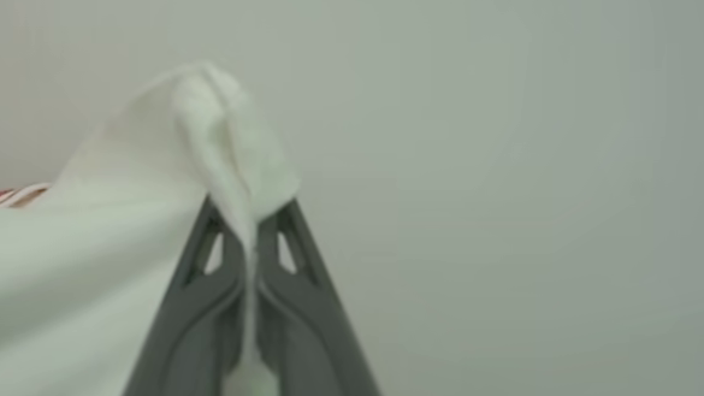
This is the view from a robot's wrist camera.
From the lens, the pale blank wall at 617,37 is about 249 millimeters away.
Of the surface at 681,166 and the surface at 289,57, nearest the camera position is the surface at 289,57.
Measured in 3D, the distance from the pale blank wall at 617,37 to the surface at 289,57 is 130 millimeters.
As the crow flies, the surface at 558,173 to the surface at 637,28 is 64 millimeters.
